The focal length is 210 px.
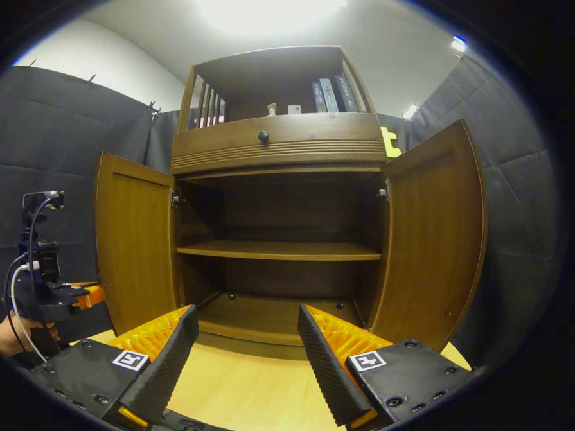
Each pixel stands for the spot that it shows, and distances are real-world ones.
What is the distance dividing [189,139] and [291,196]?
1.535 feet

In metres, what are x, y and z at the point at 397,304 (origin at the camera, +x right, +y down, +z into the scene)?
(0.231, 0.196, 0.340)

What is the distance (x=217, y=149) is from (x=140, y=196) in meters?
0.234

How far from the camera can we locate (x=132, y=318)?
30.4cm

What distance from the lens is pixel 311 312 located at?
13.0cm

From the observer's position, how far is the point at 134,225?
35.5 centimetres

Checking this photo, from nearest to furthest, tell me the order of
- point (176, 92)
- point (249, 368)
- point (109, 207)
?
1. point (109, 207)
2. point (249, 368)
3. point (176, 92)

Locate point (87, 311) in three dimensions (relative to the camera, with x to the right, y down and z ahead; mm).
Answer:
(-1131, 644, 637)

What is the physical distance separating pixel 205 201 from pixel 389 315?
68.8 cm

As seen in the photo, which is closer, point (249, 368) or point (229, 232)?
point (249, 368)

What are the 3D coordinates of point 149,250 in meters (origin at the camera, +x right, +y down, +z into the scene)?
(-0.323, 0.095, 0.403)

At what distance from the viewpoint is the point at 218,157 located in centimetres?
47.7

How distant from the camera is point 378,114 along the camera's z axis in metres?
1.297

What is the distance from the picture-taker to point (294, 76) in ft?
2.292

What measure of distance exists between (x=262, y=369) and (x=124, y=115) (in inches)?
61.68

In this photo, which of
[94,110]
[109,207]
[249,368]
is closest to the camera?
[109,207]

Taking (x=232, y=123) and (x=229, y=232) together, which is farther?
(x=229, y=232)

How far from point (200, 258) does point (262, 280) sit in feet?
1.087

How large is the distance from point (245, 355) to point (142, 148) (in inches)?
53.33

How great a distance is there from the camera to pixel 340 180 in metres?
0.574

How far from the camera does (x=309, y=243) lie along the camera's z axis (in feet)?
2.244

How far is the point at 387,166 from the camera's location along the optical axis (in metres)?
0.414

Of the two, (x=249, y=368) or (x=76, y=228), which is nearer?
(x=249, y=368)
